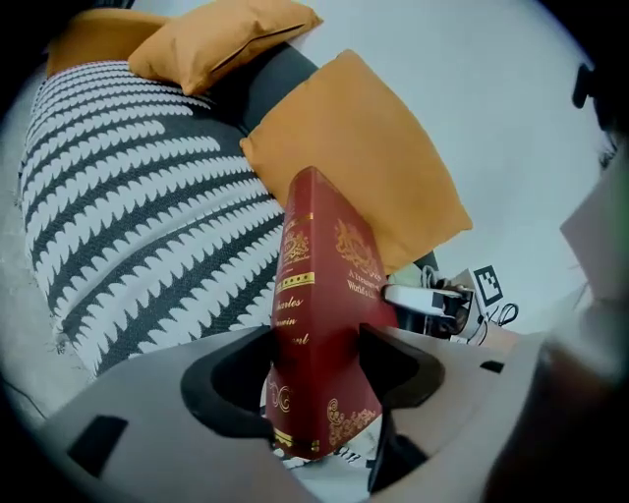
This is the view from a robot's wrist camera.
**Guess how far the point at <218, 309> is from the lens.**
160 millimeters

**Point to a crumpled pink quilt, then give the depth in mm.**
I can't spot any crumpled pink quilt.

**Could you tell me how far apart the point at <408, 342> and the book at <329, 295> really are?**
52 millimeters

**How much distance lies between the point at <233, 264> and the point at <430, 192>, point to point?**
367 millimeters

